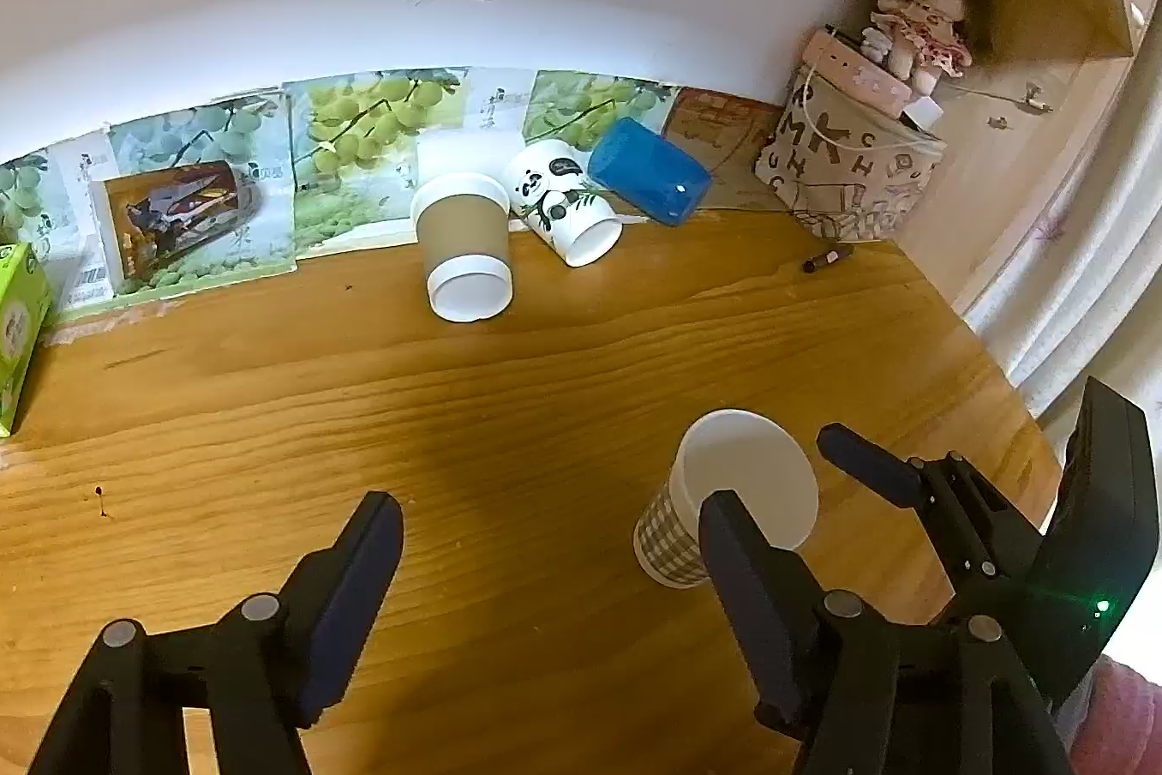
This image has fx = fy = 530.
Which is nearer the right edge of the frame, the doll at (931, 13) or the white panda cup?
the doll

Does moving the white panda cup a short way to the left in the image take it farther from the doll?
yes

